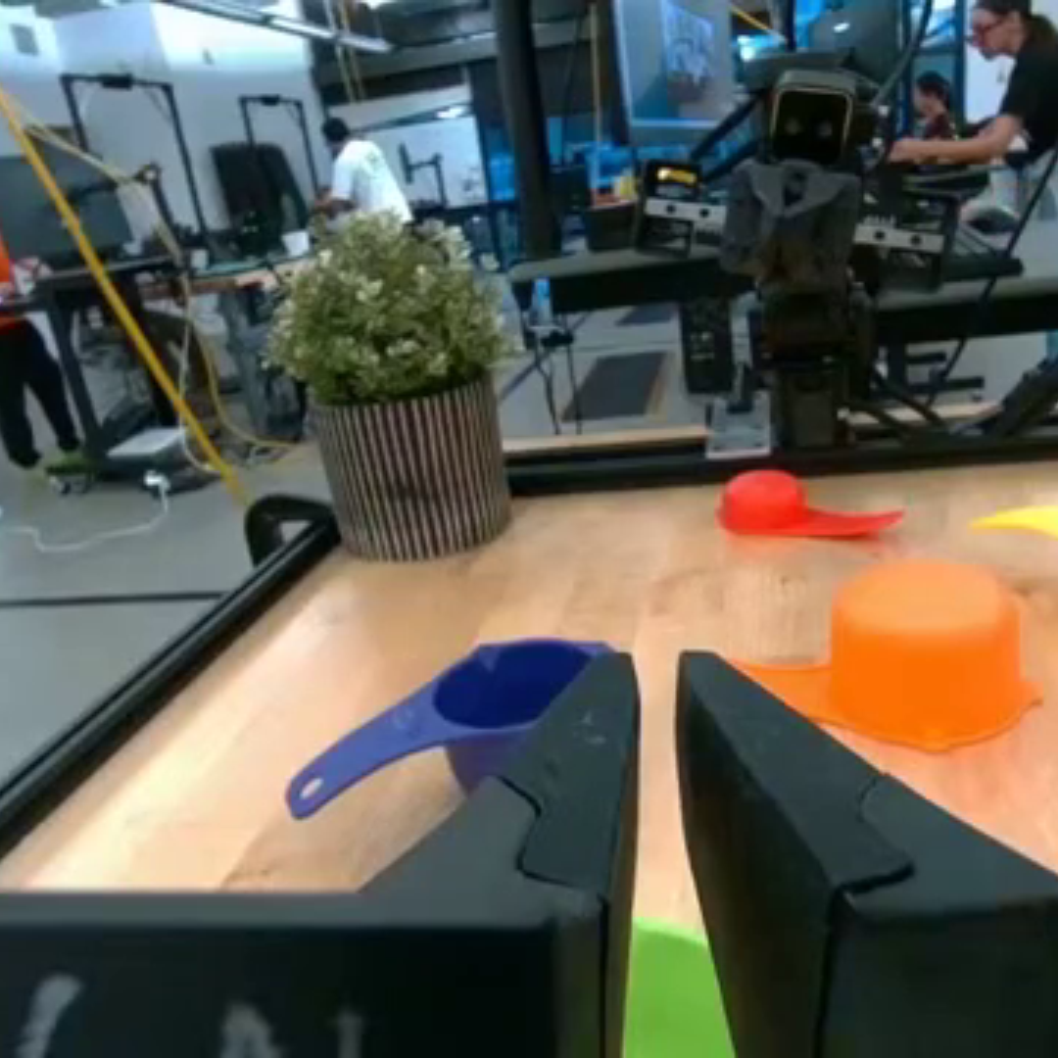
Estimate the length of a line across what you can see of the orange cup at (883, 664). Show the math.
Real span ≈ 7.5 cm
Endpoints: (865, 575), (900, 742)
Span in the image = √((900 − 865)² + (742 − 575)²) = 171 px
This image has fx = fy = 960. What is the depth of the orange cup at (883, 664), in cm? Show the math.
Depth = focal length × real span / span in the image = 960 × 7.5 / 171 = 42.1 cm
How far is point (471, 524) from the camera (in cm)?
68.9
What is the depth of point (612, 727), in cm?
8.3
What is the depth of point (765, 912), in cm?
7.7
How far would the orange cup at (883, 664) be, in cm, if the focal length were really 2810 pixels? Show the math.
Depth = focal length × real span / span in the image = 2810 × 7.5 / 171 = 123.2 cm
